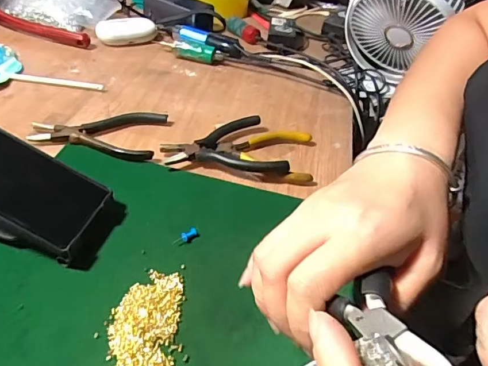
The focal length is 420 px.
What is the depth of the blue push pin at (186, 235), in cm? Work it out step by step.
Edges: (174, 242), (197, 229)
Real size across the line of sight ≈ 2.3 cm
Size in pixels = √((197 − 174)² + (242 − 229)²) = 26 px
Distance = focal length × real size ÷ size in pixels = 420 × 2.3 ÷ 26 = 37.2 cm
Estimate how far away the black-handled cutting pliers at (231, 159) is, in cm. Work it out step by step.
Edges: (160, 149), (288, 161)
Real size across the line of sight ≈ 13.8 cm
Size in pixels = √((288 − 160)² + (161 − 149)²) = 129 px
Distance = focal length × real size ÷ size in pixels = 420 × 13.8 ÷ 129 = 44.9 cm
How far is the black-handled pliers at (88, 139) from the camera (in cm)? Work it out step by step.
Edges: (32, 123), (167, 123)
Real size across the line of sight ≈ 15.2 cm
Size in pixels = 167 − 32 = 135 px
Distance = focal length × real size ÷ size in pixels = 420 × 15.2 ÷ 135 = 47.3 cm
